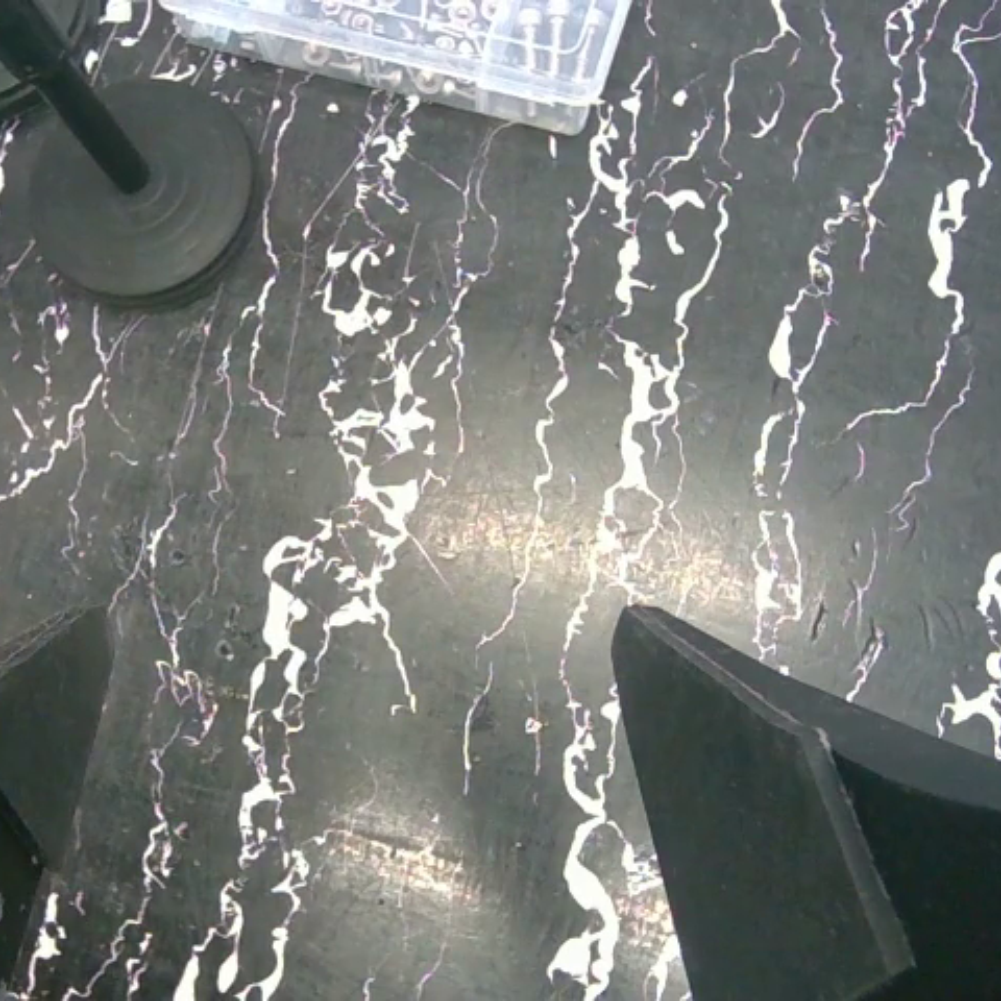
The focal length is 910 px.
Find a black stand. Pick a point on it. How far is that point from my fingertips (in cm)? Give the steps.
Where the fingertips would meet: pixel (359, 626), depth ≈ 14.9 cm
Black stand: pixel (144, 186), depth ≈ 40.4 cm
Forward = object depth - fingertip depth = 40.4 - 14.9 = 25.5 cm
Right of the fingertips ≈ -9.9 cm
Down from the fingertips ≈ -16.4 cm
Total distance = sqrt(forward^2 + right^2 + down^2) = sqrt(25.5^2 + (-9.9)^2 + (-16.4)^2) = 31.9 cm
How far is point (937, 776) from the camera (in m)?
0.075
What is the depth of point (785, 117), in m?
0.391
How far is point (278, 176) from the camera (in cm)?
41.5
